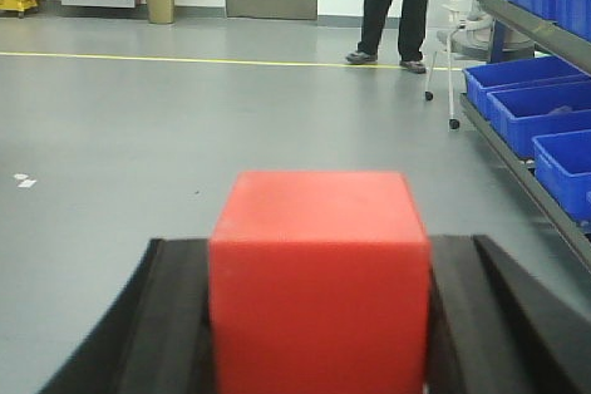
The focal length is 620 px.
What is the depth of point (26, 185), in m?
2.363
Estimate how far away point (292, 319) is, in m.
0.092
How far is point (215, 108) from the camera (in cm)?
320.7
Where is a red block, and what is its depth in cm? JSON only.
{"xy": [319, 254], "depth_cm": 8.9}
